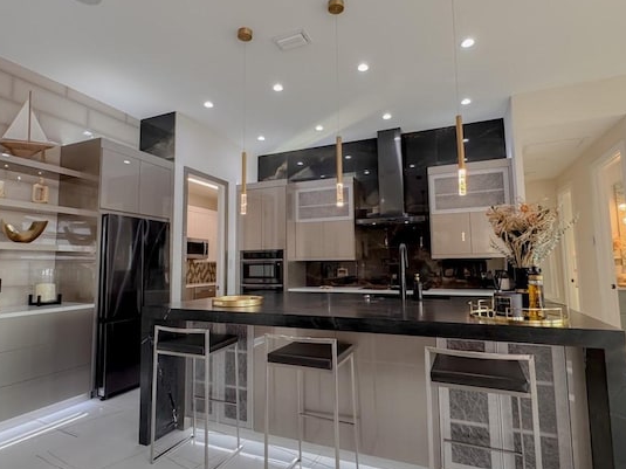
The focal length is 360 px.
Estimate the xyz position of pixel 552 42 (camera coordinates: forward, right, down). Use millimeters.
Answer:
(3072, 2023, -1625)

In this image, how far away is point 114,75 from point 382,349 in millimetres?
3487

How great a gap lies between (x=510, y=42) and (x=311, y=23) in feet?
5.59

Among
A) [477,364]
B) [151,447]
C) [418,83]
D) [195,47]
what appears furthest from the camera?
[418,83]

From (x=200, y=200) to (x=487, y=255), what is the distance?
15.4 feet

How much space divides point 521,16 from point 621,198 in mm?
4011

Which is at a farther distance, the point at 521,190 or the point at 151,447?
the point at 521,190

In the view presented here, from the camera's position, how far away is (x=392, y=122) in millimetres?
4723

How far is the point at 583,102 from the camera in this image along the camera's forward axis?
3820mm

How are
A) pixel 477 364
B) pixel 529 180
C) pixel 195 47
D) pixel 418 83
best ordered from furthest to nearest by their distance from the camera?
1. pixel 529 180
2. pixel 418 83
3. pixel 195 47
4. pixel 477 364

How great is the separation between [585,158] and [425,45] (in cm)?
346

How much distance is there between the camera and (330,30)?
2853 mm

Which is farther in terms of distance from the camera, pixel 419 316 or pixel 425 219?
pixel 425 219

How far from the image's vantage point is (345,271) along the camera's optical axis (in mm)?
5301

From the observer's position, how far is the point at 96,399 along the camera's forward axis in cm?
329

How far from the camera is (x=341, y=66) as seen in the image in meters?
3.37

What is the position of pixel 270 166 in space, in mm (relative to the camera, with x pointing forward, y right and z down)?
(5842, -704, -1119)

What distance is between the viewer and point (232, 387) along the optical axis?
251 cm

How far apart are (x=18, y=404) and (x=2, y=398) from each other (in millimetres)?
131

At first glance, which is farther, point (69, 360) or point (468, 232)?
point (468, 232)

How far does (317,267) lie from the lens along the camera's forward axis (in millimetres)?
5486

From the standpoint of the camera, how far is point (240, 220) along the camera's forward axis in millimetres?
5367

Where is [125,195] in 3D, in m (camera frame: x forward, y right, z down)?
(3.61, -1.93, -0.40)
